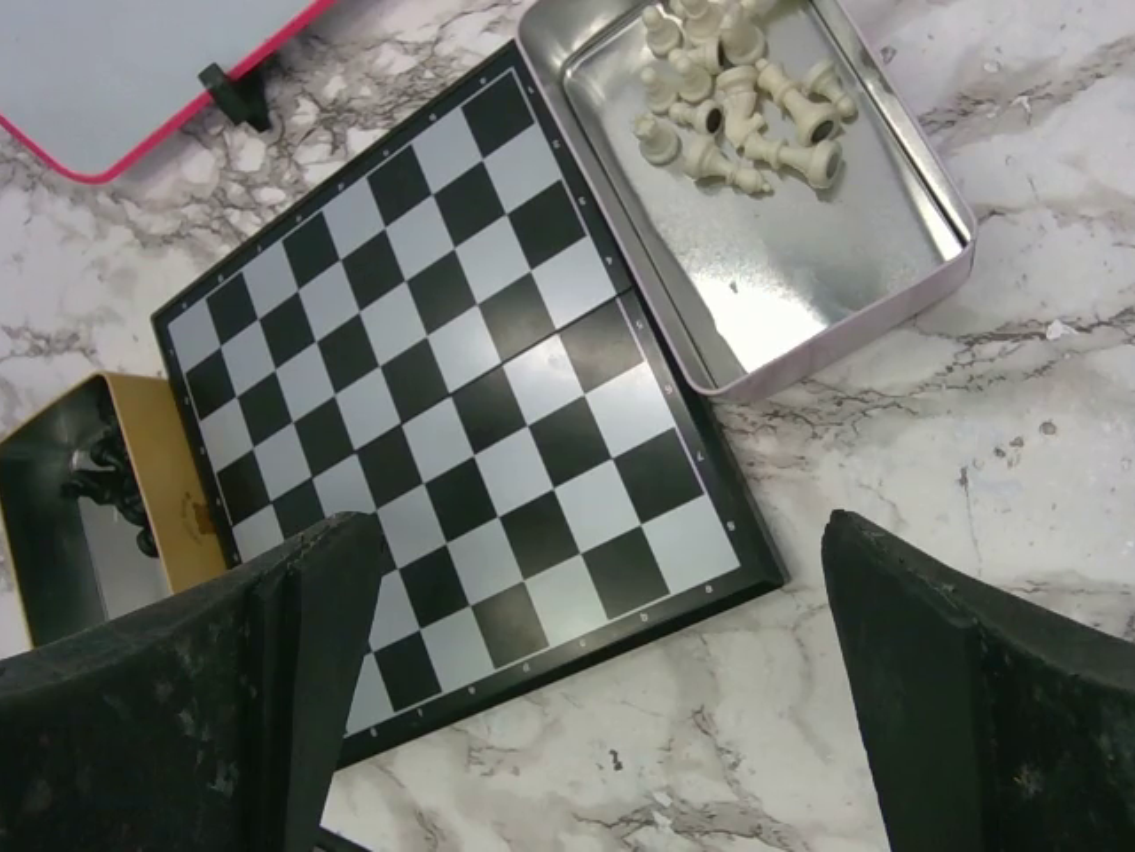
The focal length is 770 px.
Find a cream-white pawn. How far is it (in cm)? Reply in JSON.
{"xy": [706, 164], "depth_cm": 33.0}
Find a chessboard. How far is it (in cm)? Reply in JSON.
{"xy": [424, 373], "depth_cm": 37.8}
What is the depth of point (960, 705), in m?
0.09
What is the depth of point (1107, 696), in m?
0.06
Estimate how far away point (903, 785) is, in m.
0.11
